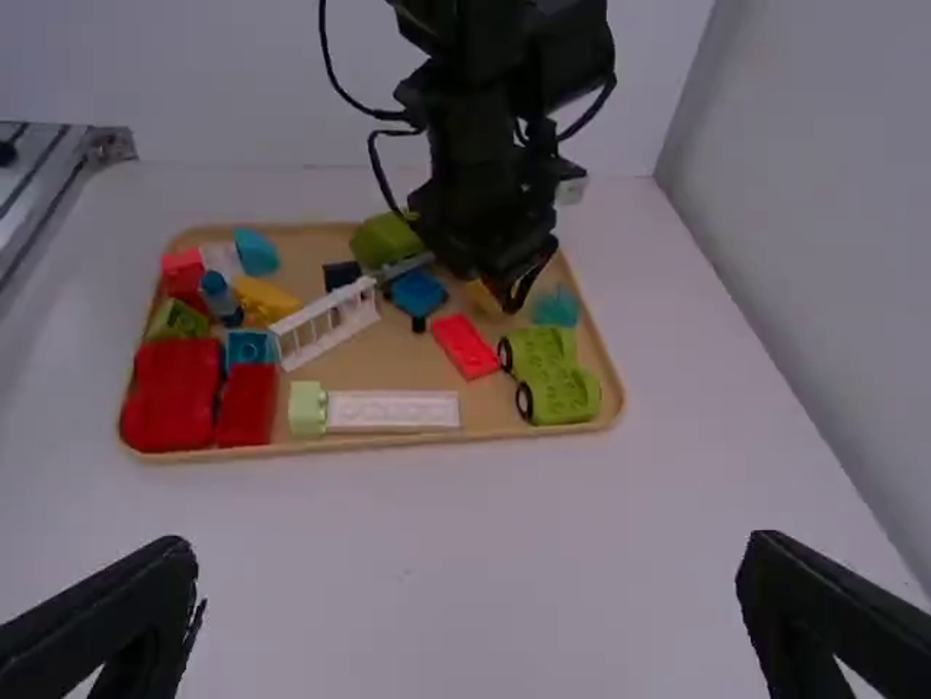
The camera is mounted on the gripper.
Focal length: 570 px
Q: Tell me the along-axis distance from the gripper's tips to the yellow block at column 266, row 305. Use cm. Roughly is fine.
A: 36
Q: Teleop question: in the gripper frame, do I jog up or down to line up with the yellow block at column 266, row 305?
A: down
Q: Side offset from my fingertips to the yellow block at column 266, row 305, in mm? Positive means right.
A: -163
